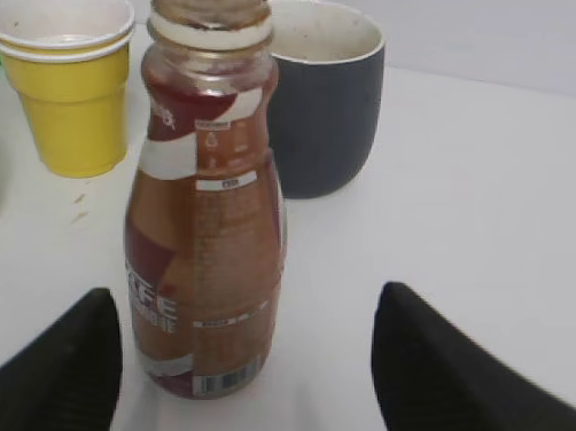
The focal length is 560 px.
Tell me the distance from the viewpoint to the upright coffee.
157 millimeters
Please say if the upright coffee is on the left or right of the tool.
left
vertical distance from gripper axis to the upright coffee (end-effector frame)?
up: 12 millimeters
